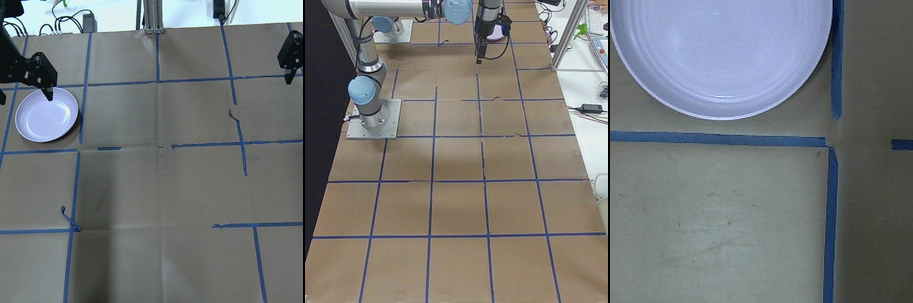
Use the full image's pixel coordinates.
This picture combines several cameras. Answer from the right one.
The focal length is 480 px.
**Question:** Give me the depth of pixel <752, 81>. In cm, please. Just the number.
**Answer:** 46.6

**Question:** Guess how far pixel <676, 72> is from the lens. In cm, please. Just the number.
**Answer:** 47.3

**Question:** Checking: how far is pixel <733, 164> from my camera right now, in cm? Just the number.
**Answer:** 48.1

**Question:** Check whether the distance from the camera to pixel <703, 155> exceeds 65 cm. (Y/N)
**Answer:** N

